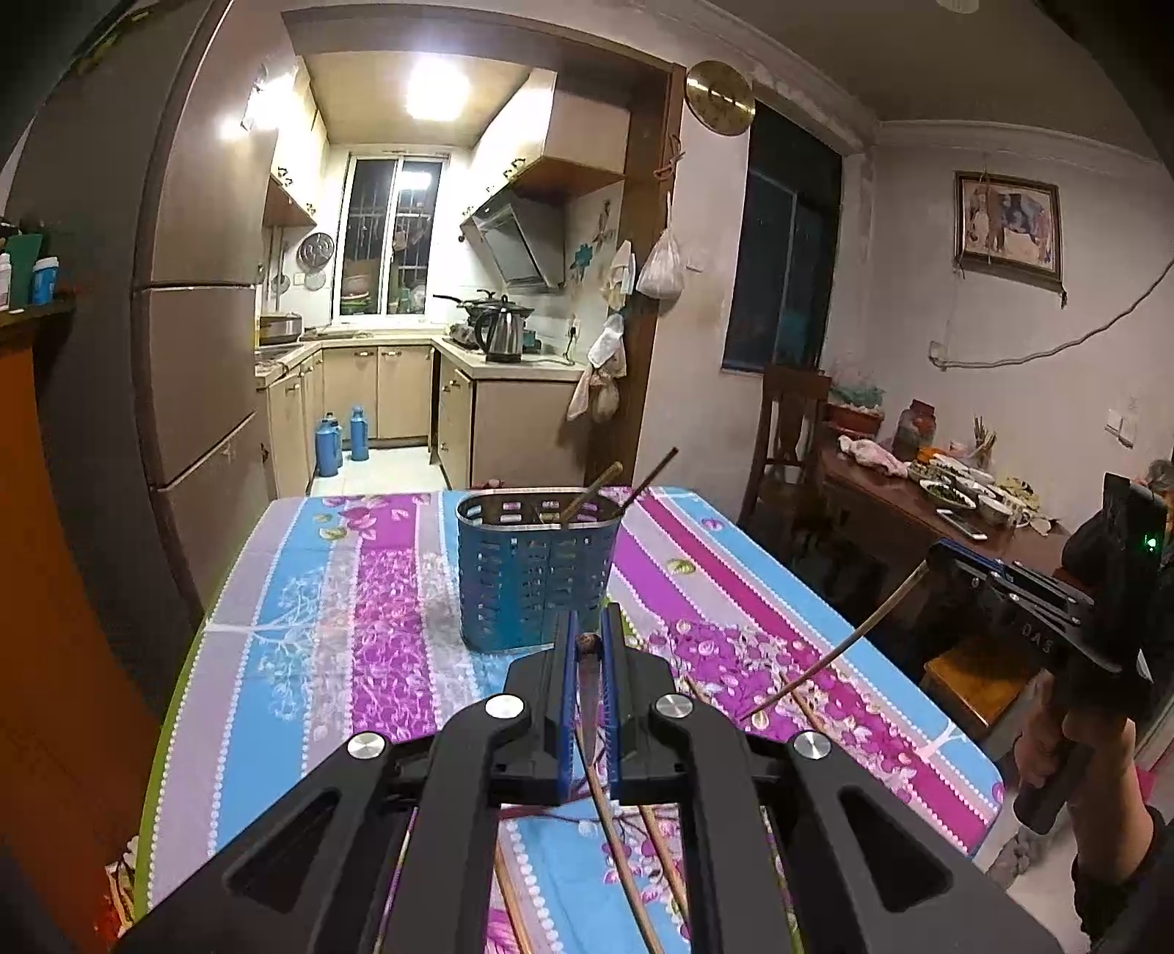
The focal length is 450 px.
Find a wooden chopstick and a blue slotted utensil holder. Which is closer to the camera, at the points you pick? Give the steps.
Wooden chopstick: pixel (593, 780), depth ≈ 30.3 cm
Blue slotted utensil holder: pixel (523, 568), depth ≈ 39.2 cm
Depths: 30.3 < 39.2
Closer: wooden chopstick
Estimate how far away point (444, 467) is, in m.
2.573
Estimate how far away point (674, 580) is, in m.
0.590
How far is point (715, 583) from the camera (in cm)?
59.2
